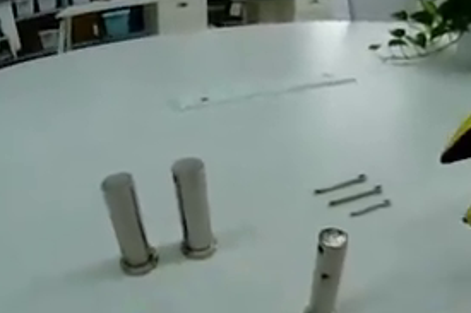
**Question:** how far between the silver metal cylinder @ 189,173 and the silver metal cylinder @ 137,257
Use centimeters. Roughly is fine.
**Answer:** 7 centimeters

